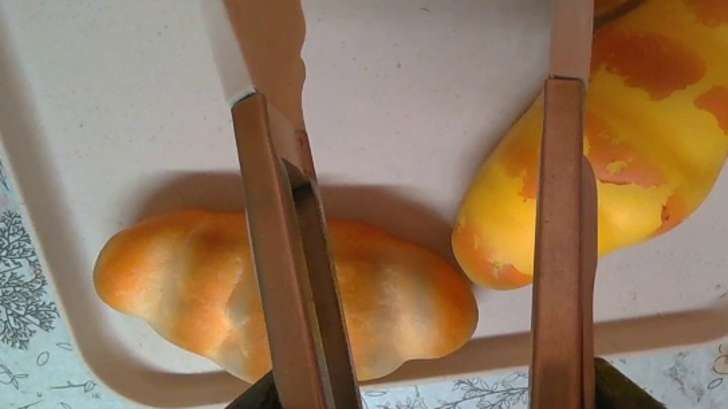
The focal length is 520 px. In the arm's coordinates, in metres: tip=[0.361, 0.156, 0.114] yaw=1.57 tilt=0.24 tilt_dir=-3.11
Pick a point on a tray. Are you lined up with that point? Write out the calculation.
Tray: pixel (424, 48)
Going straight down, the gripper lands at: (438, 247)
Error right in the image ~ -0.003 m
Error up in the image ~ 0.067 m
Image right, in the arm's axes = (cos(yaw), sin(yaw)) = (cos(1.57), sin(1.57)) = (0.001, 1.000)
Image up, in the arm's axes = (-sin(yaw), cos(yaw)) = (-1.000, 0.001)
Move = error right * image right + error up * image up = -0.003 * (0.001, 1.000) + 0.067 * (-1.000, 0.001) = (-0.067, -0.003) m
New position = tip + move = (0.361, 0.156) + (-0.067, -0.003) = (0.294, 0.153) m
Distance to move = sqrt((-0.067)**2 + (-0.003)**2) = 0.067 m
Lined up (within 0.02 m)? 0.067 >= 0.02, so no
